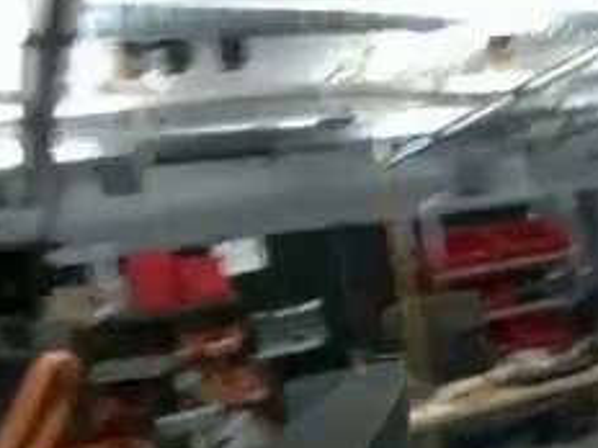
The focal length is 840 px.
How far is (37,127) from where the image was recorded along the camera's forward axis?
15.471ft

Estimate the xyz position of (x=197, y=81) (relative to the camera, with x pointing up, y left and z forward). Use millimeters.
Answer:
(853, 578, 5194)

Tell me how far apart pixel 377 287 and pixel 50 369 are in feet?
16.579

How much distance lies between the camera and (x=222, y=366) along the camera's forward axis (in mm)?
2675

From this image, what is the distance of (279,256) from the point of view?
5.408m

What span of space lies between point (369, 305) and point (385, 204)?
0.713 metres

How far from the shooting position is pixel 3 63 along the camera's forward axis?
14.529 ft

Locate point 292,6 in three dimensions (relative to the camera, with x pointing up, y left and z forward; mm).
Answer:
(1130, 14, 4432)

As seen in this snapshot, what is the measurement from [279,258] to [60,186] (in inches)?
54.34

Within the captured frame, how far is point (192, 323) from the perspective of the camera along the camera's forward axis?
8.737ft

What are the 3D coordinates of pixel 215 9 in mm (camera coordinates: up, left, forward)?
(1070, 393, 4316)

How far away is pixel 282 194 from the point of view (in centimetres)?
557.8

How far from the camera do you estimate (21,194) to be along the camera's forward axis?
17.203 feet

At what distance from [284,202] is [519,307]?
168.8 centimetres

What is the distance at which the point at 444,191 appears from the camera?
5665 millimetres

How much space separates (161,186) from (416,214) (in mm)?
1654

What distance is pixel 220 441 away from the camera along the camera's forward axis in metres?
2.587

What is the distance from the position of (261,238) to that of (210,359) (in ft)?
9.201
